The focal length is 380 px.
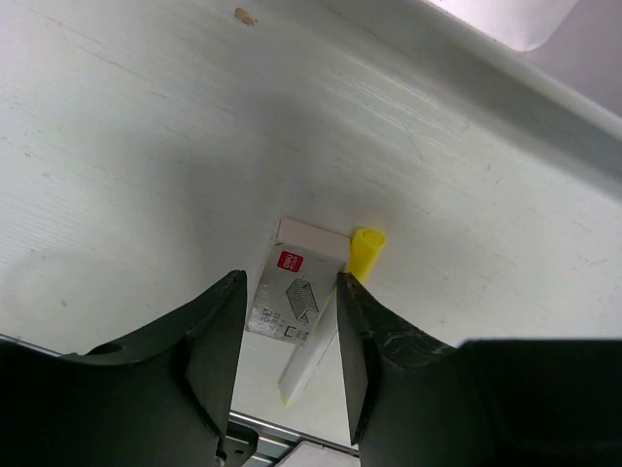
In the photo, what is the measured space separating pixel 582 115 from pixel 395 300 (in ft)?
0.319

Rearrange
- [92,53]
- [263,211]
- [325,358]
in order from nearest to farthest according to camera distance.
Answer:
[92,53] → [263,211] → [325,358]

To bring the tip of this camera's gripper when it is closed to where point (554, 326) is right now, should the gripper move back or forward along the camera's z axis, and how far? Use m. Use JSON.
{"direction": "forward", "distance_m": 0.025}

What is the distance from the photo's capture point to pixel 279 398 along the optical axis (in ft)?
0.748

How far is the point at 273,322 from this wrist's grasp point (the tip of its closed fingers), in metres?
0.024

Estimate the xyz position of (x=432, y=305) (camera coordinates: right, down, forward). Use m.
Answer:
(0.059, 0.031, 0.172)

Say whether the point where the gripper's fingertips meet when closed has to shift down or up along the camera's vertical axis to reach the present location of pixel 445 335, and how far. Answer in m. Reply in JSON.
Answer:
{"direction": "down", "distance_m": 0.030}

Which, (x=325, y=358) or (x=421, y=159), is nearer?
(x=421, y=159)

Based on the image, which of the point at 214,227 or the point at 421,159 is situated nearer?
the point at 421,159

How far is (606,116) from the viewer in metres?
0.118

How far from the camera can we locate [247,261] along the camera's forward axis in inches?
6.52

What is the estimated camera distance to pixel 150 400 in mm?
58

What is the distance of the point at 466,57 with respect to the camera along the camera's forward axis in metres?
0.112

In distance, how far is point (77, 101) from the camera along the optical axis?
13.0 centimetres

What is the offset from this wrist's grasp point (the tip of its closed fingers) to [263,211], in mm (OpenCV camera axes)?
(-10, -27, 1)

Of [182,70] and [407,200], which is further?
[407,200]

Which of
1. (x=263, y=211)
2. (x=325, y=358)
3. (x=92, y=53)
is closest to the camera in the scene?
(x=92, y=53)

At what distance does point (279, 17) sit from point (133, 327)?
0.538 ft

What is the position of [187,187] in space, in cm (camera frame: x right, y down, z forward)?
(-4.5, -1.9, 14.6)

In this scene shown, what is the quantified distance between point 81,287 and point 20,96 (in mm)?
91

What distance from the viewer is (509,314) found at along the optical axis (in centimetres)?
17.2

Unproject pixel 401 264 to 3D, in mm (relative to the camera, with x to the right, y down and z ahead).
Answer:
(41, 11, 160)

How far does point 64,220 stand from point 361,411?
14.8 centimetres

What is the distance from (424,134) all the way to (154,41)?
0.298 ft

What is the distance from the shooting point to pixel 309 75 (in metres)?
0.119

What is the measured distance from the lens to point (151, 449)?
64mm

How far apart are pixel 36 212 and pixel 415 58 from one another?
159 mm
